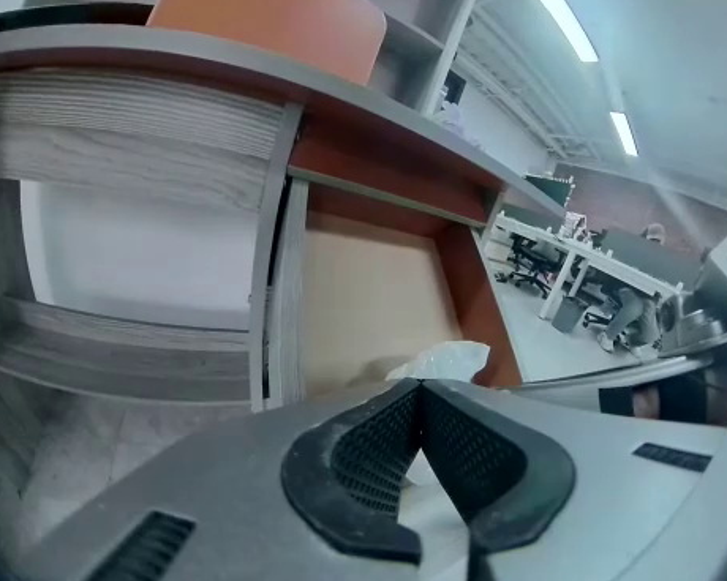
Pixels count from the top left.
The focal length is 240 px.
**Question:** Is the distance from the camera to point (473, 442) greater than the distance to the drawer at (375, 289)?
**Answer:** No

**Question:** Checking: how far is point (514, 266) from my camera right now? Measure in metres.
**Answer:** 3.43 m

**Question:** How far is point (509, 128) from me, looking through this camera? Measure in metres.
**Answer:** 3.04 m

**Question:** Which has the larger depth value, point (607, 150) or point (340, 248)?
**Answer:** Point (607, 150)

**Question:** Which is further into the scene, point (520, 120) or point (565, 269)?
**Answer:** Point (520, 120)

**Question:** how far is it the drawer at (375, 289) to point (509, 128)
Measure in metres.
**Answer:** 4.72 m

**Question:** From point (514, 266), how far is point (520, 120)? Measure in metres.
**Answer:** 2.70 m

